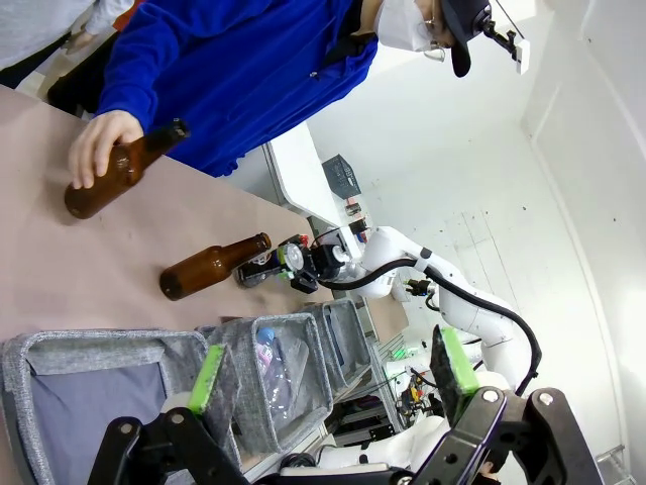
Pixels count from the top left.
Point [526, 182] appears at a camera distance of 320.3 cm.
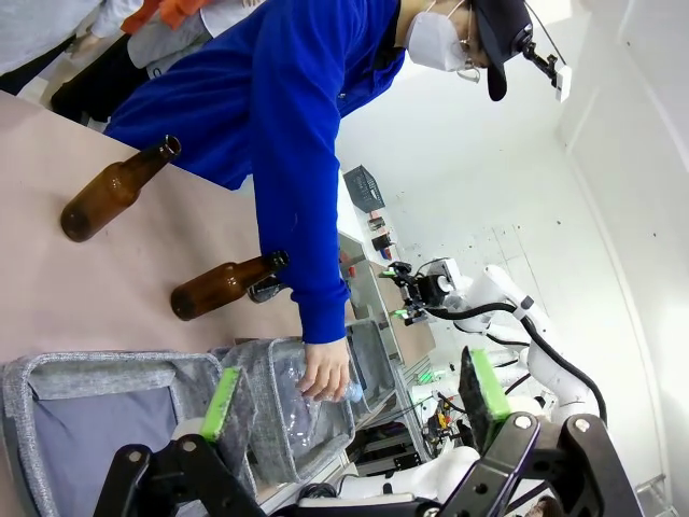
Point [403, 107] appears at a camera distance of 244.6 cm.
